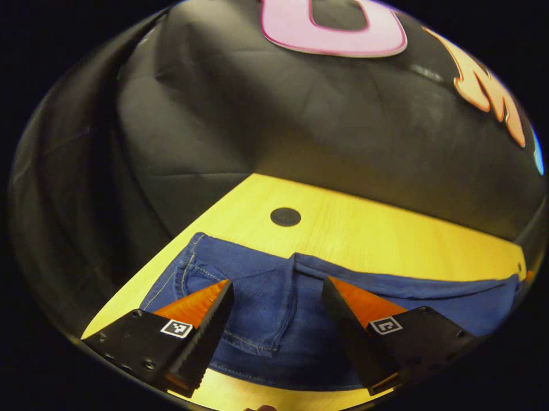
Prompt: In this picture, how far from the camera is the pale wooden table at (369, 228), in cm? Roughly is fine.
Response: about 28 centimetres

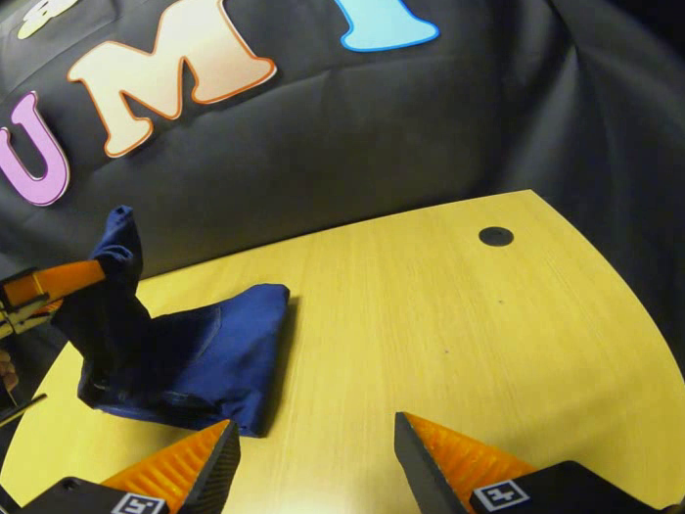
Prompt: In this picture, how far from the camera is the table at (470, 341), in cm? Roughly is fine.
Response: about 33 centimetres

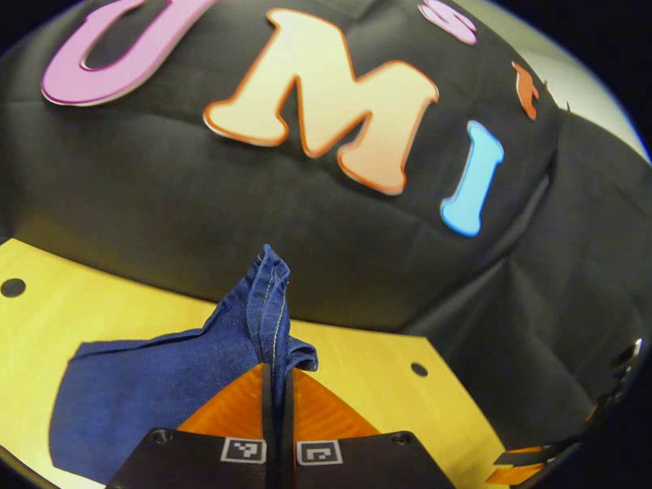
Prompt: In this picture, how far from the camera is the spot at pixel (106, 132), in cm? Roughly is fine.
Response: about 21 centimetres

